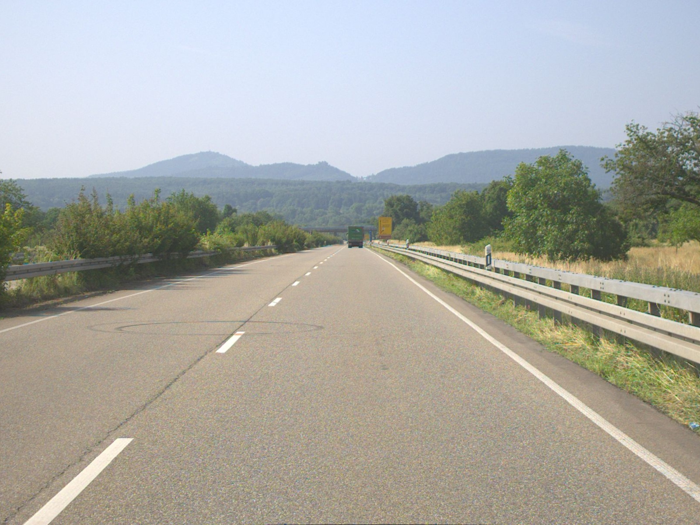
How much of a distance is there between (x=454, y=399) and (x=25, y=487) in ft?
18.3

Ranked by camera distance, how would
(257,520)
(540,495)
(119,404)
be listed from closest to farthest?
1. (257,520)
2. (540,495)
3. (119,404)

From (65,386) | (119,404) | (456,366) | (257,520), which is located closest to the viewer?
(257,520)

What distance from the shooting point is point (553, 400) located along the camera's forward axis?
537 inches

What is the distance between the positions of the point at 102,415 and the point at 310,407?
184cm

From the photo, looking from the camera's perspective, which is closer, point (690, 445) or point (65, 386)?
point (690, 445)

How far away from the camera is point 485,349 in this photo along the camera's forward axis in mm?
19503

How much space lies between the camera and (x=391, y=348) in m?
19.7

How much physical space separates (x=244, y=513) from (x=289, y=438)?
3060mm

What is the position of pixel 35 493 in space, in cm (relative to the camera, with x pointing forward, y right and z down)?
(884, -185, 135)

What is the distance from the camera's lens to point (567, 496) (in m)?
8.82

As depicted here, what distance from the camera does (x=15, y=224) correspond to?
29.9 meters

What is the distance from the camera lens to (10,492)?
29.1 ft

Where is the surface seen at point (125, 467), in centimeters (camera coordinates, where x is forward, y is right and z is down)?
(981, -147, 133)

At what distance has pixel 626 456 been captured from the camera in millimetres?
10320

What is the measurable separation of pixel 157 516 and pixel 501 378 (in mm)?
8078

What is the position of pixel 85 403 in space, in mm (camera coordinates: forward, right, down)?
(13538, -2379, 1260)

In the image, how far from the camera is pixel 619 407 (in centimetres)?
1319

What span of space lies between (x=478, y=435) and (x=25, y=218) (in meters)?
20.1

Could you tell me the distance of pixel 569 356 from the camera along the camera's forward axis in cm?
1838

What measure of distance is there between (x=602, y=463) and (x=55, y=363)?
914 centimetres

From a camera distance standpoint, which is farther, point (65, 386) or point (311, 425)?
point (65, 386)
